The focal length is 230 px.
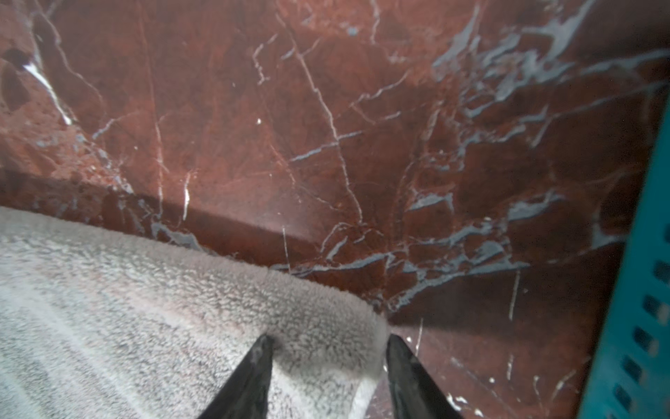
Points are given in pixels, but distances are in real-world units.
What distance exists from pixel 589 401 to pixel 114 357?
220mm

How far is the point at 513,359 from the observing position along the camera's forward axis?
0.101m

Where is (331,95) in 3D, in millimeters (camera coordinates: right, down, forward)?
(2, -40, 87)

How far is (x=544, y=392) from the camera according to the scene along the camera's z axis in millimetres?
103

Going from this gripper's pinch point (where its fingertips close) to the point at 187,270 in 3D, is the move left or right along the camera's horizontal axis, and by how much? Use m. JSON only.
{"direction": "left", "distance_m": 0.060}

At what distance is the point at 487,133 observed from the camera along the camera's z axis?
0.274 ft

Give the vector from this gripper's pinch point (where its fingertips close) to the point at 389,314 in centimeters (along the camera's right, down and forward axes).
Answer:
(2.9, -0.8, 1.0)

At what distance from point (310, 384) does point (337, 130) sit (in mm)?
95

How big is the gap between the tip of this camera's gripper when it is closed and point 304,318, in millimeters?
13

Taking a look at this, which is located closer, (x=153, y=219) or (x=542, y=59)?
(x=542, y=59)

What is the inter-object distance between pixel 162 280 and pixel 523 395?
16.6 centimetres

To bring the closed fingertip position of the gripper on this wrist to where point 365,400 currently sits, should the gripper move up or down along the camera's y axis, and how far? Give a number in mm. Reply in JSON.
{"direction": "down", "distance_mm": 20}

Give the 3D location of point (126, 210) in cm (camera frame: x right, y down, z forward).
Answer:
(-9.3, 0.0, 11.0)

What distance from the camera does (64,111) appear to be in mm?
103

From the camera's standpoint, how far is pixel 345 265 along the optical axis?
102 mm

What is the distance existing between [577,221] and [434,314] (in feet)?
0.200

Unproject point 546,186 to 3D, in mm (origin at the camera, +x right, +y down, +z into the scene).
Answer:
(79, -8, 85)

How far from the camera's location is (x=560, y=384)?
101mm

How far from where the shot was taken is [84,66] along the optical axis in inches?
3.82

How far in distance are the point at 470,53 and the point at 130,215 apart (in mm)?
152

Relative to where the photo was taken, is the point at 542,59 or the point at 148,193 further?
the point at 148,193

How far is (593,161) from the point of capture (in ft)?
0.266

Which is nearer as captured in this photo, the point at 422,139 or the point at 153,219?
the point at 422,139

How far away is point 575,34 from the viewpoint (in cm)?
7.4

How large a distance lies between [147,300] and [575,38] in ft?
0.606
